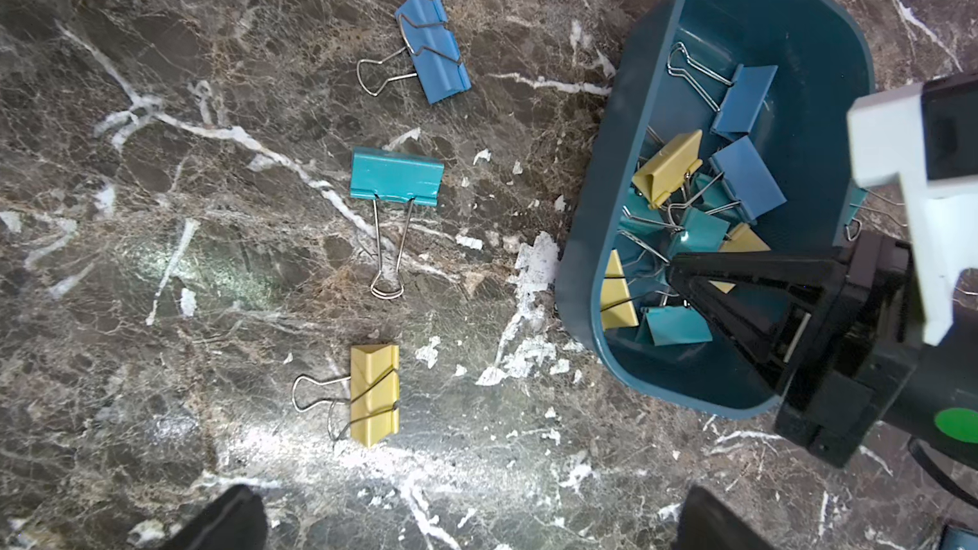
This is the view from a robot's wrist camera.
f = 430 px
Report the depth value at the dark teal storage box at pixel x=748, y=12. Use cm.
28 centimetres
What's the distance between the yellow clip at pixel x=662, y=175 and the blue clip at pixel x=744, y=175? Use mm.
65 millimetres
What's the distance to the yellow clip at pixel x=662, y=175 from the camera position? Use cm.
28 centimetres
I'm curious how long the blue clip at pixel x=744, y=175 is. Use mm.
50 millimetres
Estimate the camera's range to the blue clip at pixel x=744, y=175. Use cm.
30 centimetres
